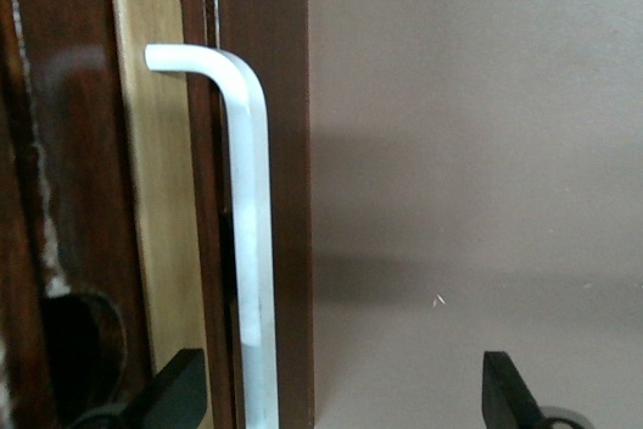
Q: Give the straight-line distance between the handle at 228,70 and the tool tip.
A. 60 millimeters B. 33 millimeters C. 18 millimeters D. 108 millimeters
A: D. 108 millimeters
